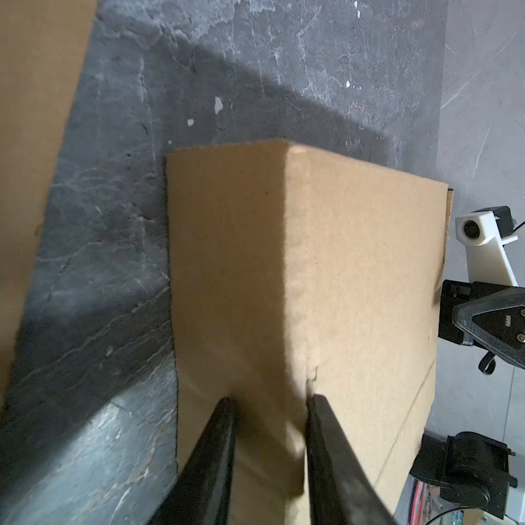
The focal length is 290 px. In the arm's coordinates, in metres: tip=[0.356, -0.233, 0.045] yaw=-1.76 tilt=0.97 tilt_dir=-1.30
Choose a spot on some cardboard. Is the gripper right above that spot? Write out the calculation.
Cardboard: pixel (308, 234)
Going straight down, the gripper lands at: (190, 378)
Error right in the picture ≈ -0.002 m
Error up in the picture ≈ 0.056 m
Picture right, in the arm's axes = (cos(yaw), sin(yaw)) = (cos(-1.76), sin(-1.76)) = (-0.188, -0.982)
Picture up, in the arm's axes = (-sin(yaw), cos(yaw)) = (0.982, -0.188)
Move = error right × picture right + error up × picture up = -0.002 × (-0.188, -0.982) + 0.056 × (0.982, -0.188) = (0.055, -0.009) m
Goal = tip + move = (0.356, -0.233) + (0.055, -0.009) = (0.411, -0.242) m
Length of the move = √(0.055² + (-0.009)²) = 0.056 m
Lined up (within 0.02 m)? 0.056 ≥ 0.02, so no
